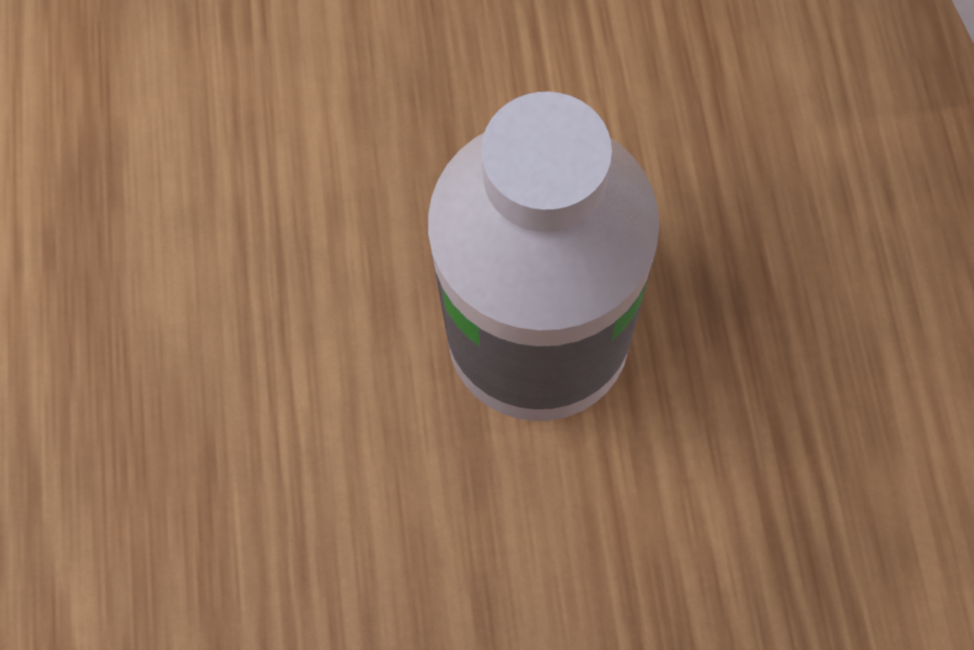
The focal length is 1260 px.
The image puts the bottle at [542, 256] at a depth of 30.4cm.
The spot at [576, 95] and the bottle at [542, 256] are 15.6cm apart.
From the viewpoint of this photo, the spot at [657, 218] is 32.6cm away.
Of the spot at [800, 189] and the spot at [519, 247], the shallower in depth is the spot at [519, 247].
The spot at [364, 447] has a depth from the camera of 40.5cm.
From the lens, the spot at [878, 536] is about 39.2cm away.
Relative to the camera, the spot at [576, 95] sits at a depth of 44.4cm.
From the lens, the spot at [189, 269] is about 42.7cm away.
